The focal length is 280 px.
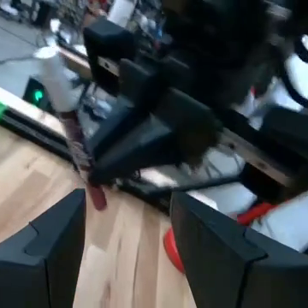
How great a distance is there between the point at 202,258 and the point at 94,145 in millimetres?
110

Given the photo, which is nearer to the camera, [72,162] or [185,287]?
[185,287]

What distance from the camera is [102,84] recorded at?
25.6cm

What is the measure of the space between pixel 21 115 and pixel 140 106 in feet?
1.915

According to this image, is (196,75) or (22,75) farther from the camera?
(22,75)

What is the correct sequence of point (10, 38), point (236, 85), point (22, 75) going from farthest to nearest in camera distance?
point (10, 38) → point (22, 75) → point (236, 85)

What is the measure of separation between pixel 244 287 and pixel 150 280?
0.458 m

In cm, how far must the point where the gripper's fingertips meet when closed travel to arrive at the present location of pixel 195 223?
3.0

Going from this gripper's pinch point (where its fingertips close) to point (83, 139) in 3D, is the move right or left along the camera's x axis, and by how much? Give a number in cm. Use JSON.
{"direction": "left", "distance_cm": 3.0}

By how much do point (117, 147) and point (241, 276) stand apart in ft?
0.398

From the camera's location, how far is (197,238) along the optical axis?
8.6cm

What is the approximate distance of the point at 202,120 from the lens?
0.164 m

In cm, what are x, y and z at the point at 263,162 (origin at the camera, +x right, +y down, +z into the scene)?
(6.2, 0.5, 17.1)

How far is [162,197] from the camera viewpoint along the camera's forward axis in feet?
2.258

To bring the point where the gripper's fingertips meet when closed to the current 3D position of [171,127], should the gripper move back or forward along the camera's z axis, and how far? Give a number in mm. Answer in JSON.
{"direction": "forward", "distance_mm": 65}

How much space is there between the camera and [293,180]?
16.3 centimetres

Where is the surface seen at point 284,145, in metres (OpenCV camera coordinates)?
(0.069, -0.005, 0.163)

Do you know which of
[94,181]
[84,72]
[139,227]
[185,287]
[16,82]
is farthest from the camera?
[16,82]

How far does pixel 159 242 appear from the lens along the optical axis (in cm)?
58.4

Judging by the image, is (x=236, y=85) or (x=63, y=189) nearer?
(x=236, y=85)

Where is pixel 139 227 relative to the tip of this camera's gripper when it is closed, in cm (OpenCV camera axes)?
(-2.5, 13.6, 47.8)

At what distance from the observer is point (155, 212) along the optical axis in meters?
0.668

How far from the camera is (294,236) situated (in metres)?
3.077

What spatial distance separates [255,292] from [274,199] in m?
0.132

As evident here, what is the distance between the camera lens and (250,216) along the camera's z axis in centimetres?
58.8

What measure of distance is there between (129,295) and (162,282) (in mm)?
80

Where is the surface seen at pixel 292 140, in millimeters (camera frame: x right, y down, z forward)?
(71, -7, 157)
